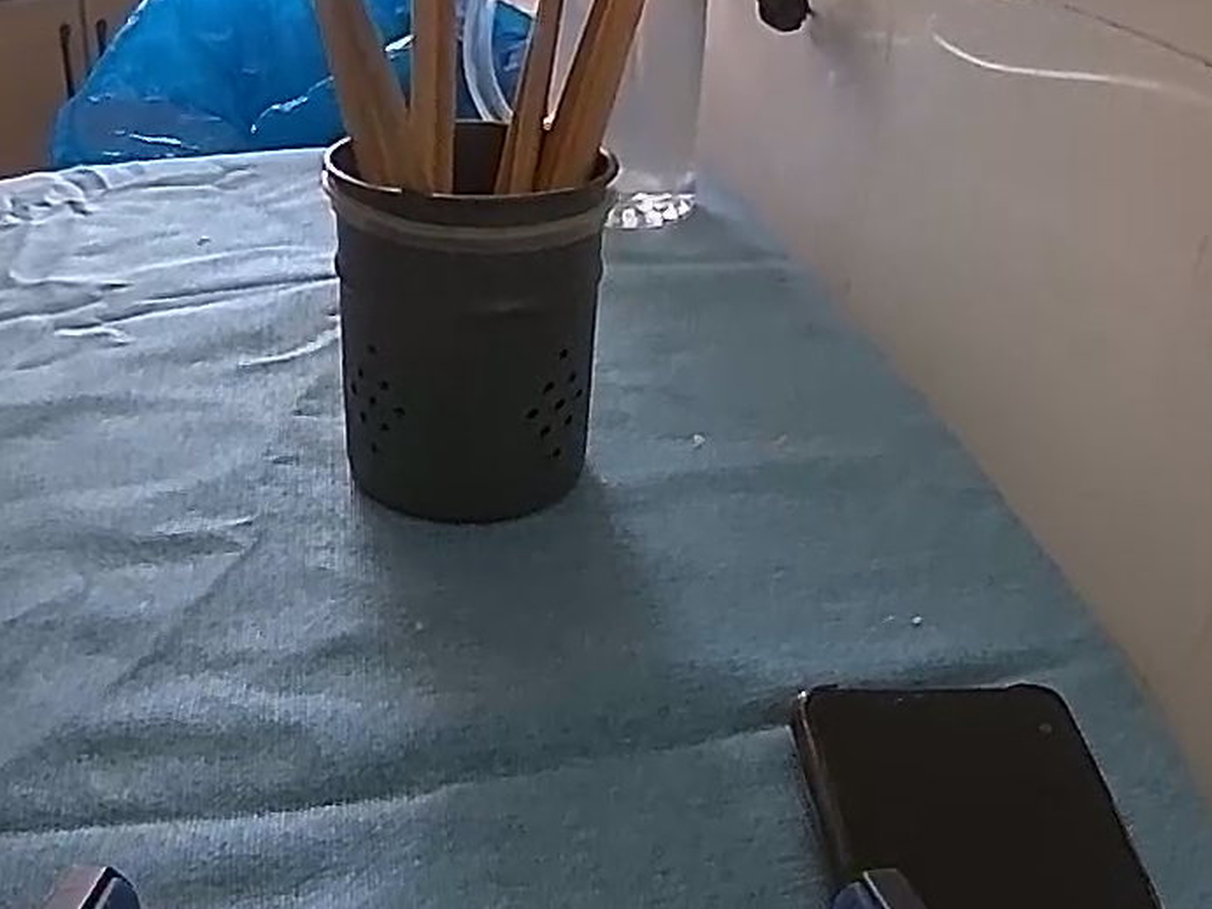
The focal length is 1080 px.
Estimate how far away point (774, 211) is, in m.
0.775
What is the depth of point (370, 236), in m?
0.264
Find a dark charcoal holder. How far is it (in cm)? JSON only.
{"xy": [469, 300], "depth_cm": 26.8}
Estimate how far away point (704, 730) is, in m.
0.250
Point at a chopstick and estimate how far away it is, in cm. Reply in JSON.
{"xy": [576, 135], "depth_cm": 28.7}
